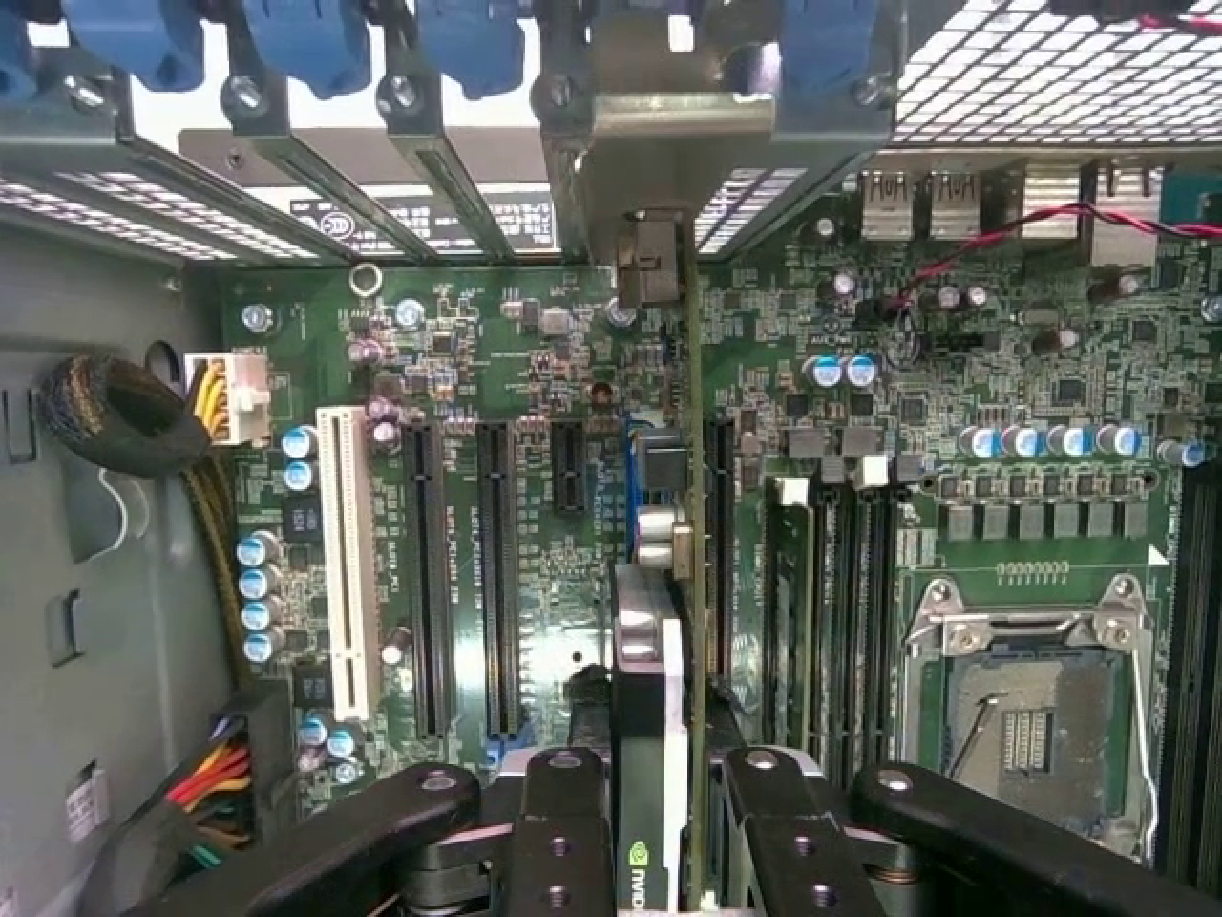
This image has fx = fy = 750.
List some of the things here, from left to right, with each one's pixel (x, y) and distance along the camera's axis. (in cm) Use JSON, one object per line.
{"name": "black cable bundle", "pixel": [113, 413], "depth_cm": 14.9}
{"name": "black cable bundle", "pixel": [144, 856], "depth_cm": 16.0}
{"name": "multicolored wire bundle", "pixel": [207, 396], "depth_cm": 18.0}
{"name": "multicolored wire bundle", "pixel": [226, 768], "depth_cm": 18.9}
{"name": "red wire", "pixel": [235, 763], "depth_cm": 19.2}
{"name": "white power connector", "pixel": [247, 394], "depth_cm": 19.0}
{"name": "green motherboard", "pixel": [944, 539], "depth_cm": 21.8}

